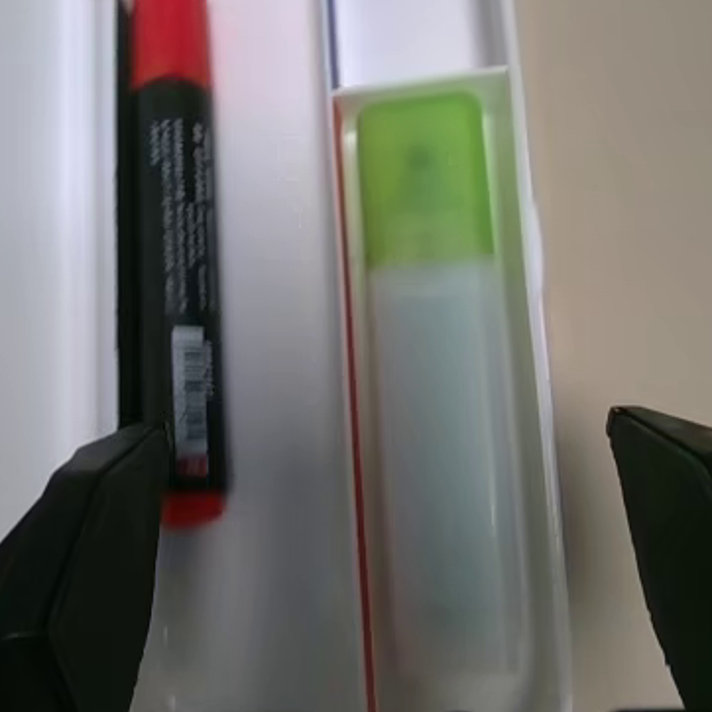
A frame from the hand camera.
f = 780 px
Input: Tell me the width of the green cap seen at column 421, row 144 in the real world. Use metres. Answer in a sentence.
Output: The estimated width of the green cap seen at column 421, row 144 is 0.025 m.
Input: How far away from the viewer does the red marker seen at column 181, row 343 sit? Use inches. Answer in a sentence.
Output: Along the camera's viewing axis, the red marker seen at column 181, row 343 is 6.1 in out.
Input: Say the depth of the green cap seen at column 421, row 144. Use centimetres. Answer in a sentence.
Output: The distance from the camera to the green cap seen at column 421, row 144 is 15.5 cm.
